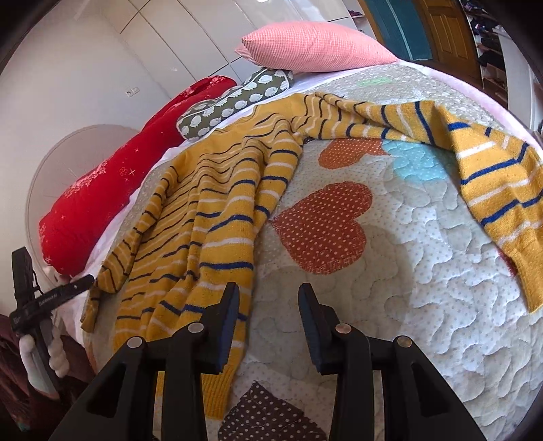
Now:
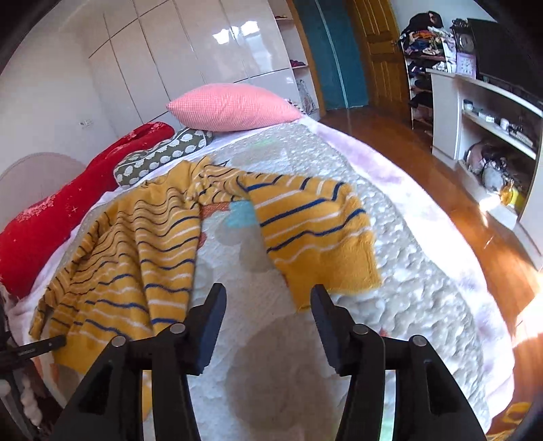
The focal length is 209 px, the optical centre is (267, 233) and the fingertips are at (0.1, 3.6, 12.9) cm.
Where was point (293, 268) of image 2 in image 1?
[522, 253]
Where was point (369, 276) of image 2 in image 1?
out of view
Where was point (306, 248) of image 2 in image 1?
[525, 225]
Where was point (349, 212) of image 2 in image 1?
[541, 183]
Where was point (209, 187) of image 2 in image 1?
[339, 118]
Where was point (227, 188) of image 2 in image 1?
[376, 119]
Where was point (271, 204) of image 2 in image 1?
[476, 154]
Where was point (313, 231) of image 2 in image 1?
[519, 201]
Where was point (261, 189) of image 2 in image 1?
[463, 130]
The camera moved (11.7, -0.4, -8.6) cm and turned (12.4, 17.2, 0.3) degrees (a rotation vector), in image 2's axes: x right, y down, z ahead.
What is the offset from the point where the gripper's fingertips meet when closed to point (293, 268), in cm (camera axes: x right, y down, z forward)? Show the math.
Same point in image 1: (522, 253)
Lens distortion: too large to triangulate
Estimated depth ≈ 18.2 cm
Right of the camera = (x - centre x) · depth / focal length = (293 - 267) · 18.2 / 209 = 2.3 cm
Down from the camera = (y - centre y) · depth / focal length = (268 - 233) · 18.2 / 209 = 3.0 cm
Offset = (right, down, depth) - fingertips = (2.3, 3.0, 18.2) - (0.1, 3.6, 12.9) = (2.2, -0.6, 5.3) cm
If I closed now, would that point be between the fingertips? no
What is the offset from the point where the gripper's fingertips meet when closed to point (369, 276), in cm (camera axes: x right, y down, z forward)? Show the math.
Same point in image 1: out of view, so can't triangulate
Estimated depth ≈ 15.0 cm
Right of the camera ≈ 8.1 cm
Down from the camera ≈ 3.4 cm
Offset = (right, down, depth) - fingertips = (8.1, 3.4, 15.0) - (0.1, 3.6, 12.9) = (8.0, -0.2, 2.1) cm
If I closed now, would that point be between the fingertips? no
